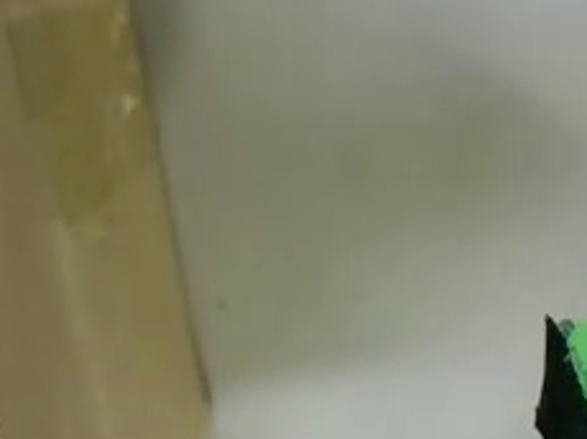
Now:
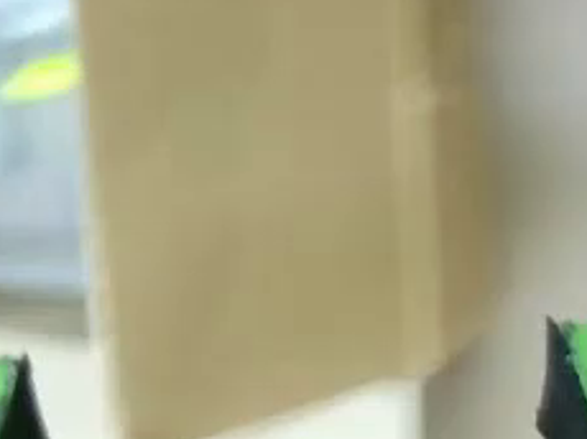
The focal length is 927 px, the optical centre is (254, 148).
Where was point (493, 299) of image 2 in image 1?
[216, 410]
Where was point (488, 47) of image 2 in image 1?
[160, 118]
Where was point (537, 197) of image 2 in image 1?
[247, 290]
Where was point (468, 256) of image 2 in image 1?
[174, 384]
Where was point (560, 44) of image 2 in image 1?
[249, 105]
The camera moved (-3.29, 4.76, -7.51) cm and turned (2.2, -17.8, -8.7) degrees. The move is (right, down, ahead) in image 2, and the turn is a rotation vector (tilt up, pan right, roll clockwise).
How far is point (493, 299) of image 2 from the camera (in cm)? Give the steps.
In image 1: (216, 410)
Lens distortion: too large to triangulate
Depth by eye ≈ 39.7 cm
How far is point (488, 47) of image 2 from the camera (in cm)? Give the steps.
In image 1: (160, 118)
Lens distortion: small
Corrected for the turn = (160, 118) rotated by (-2.2, 17.8, 8.7) degrees = (453, 162)
Parallax in y = 162 − 47 = 115 px
Pixels from centre = 162 − 148 = 14 px
Depth = (focal length × move down − pixels from centre × move ahead) ÷ parallax = (927 × 4.76 − 14 × (-7.51)) ÷ 115 = (4412.52 − (-105.14)) ÷ 115 = 4517.66 ÷ 115 = 39.3 cm
